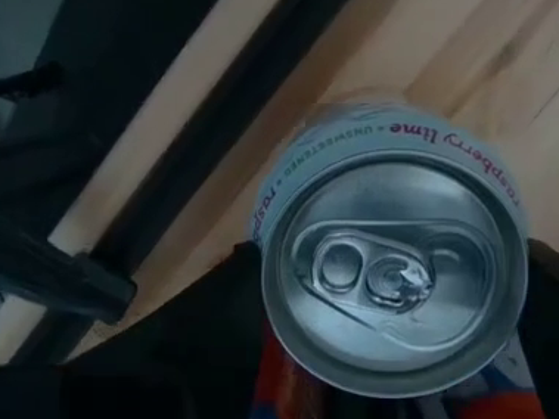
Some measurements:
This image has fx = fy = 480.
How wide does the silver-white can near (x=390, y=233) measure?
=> A grasp on the silver-white can near (x=390, y=233) requires a jaw opening of about 50 mm.
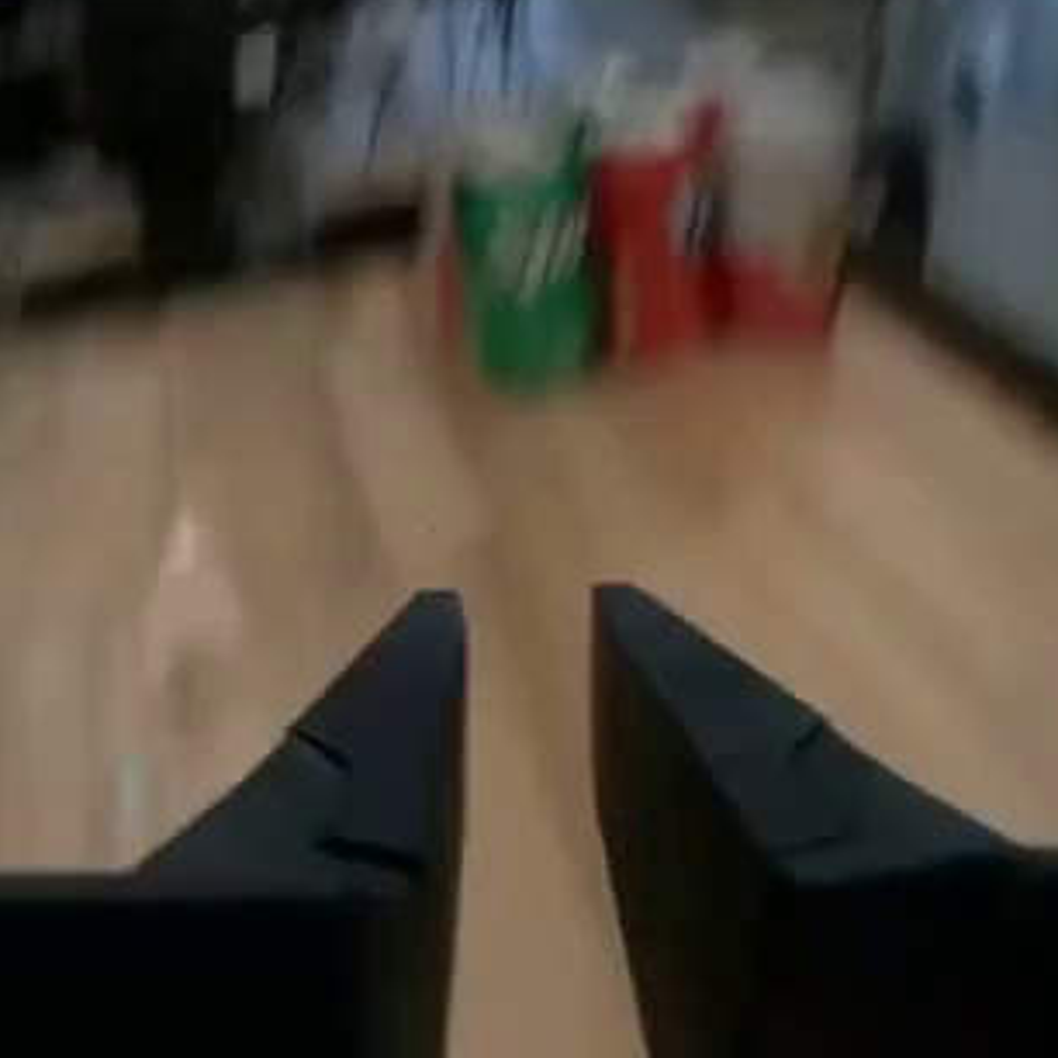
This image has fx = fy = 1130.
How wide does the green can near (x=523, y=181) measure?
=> A grasp on the green can near (x=523, y=181) requires a jaw opening of about 59 mm.
